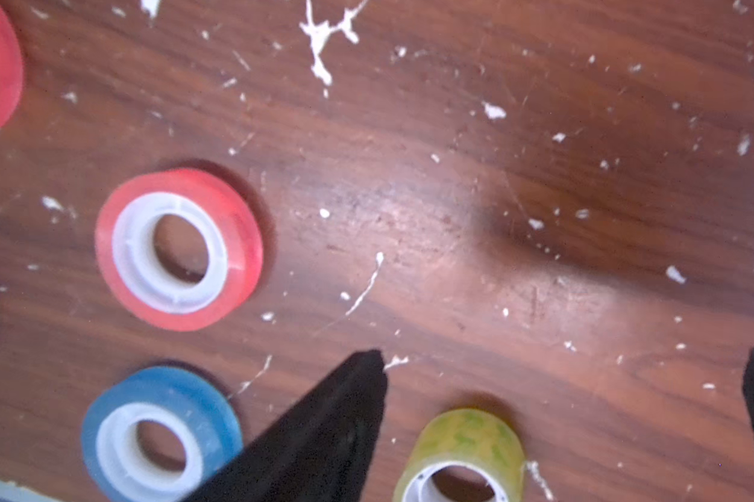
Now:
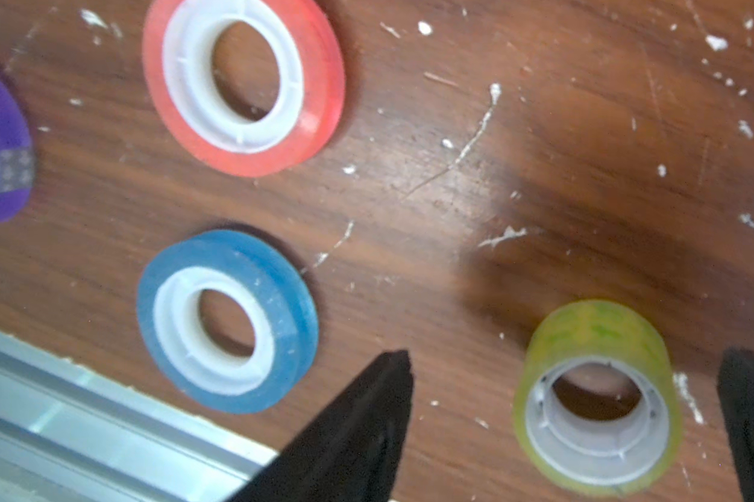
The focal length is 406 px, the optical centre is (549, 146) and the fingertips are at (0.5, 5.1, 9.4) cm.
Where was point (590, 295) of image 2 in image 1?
[461, 405]
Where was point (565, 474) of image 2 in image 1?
out of view
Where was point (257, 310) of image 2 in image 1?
[188, 435]
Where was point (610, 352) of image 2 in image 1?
[465, 457]
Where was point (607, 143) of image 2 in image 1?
[464, 294]
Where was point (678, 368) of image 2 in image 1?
[530, 457]
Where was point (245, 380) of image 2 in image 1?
[177, 492]
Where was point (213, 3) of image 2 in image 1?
[154, 202]
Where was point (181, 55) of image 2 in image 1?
[127, 237]
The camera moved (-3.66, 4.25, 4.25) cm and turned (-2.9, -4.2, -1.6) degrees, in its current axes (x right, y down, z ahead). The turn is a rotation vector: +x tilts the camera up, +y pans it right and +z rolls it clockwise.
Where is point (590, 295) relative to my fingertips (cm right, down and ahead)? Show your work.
In image 1: (461, 405)
Lens distortion: small
With the camera's turn undone = (461, 405) rotated by (2.9, 4.2, 1.6) degrees = (487, 372)
Disparity in x = 487 − 590 = -103 px
Pixels from centre = 487 − 549 = -62 px
Depth = (focal length × move right − pixels from centre × move ahead) ÷ disparity = (406 × (-3.66) − (-62) × 4.25) ÷ (-103) = (-1485.96 − (-263.5)) ÷ (-103) = -1222.46 ÷ (-103) = 11.9 cm
Right of the camera ≈ 1.2 cm
Down from the camera ≈ 4.1 cm
Offset = (right, down, depth) − fingertips = (1.2, 4.1, 11.9) − (0.5, 5.1, 9.4) = (0.7, -1.0, 2.5) cm
Between the fingers? no
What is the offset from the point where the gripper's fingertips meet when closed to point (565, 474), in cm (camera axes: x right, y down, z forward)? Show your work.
In image 1: out of view, so can't triangulate
Depth by eye ≈ 11.0 cm
Right of the camera ≈ 0.4 cm
Down from the camera ≈ 8.3 cm
Offset = (right, down, depth) − fingertips = (0.4, 8.3, 11.0) − (0.5, 5.1, 9.4) = (-0.1, 3.2, 1.6) cm
Between the fingers? no
